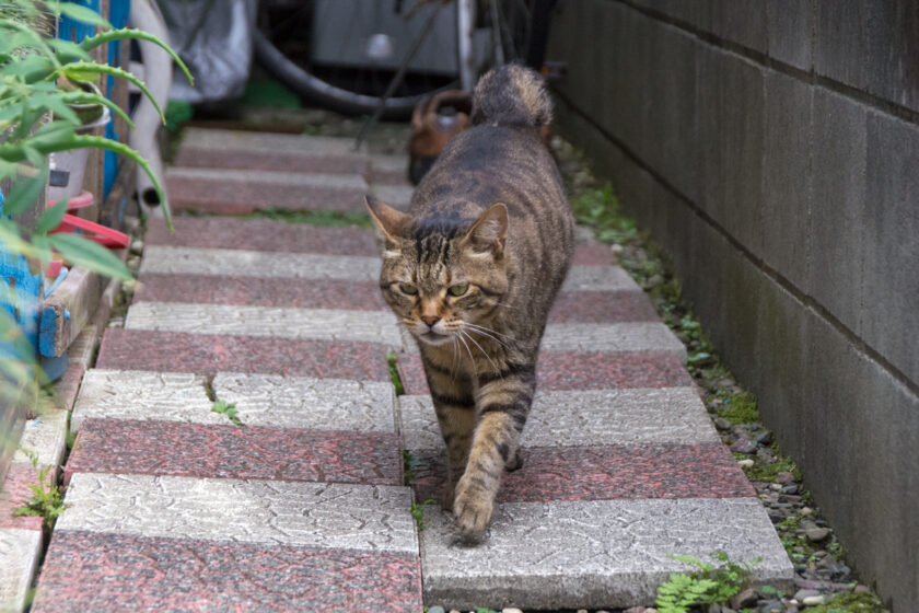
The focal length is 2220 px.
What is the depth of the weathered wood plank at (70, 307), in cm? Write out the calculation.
Edges: (98, 273), (39, 353)
Real size ≈ 29.8 cm
Apparent size = √((98 − 39)² + (353 − 273)²) = 99 px
Distance from the camera = focal length × real size / apparent size = 2220 × 29.8 / 99 = 668.2 cm
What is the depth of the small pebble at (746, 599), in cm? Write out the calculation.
Edges: (733, 608), (756, 590)
Real size ≈ 6.8 cm
Apparent size = √((756 − 733)² + (608 − 590)²) = 29 px
Distance from the camera = focal length × real size / apparent size = 2220 × 6.8 / 29 = 520.6 cm
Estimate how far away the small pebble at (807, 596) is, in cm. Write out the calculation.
Edges: (794, 596), (823, 596)
Real size ≈ 6.7 cm
Apparent size = 823 − 794 = 29 px
Distance from the camera = focal length × real size / apparent size = 2220 × 6.7 / 29 = 512.9 cm
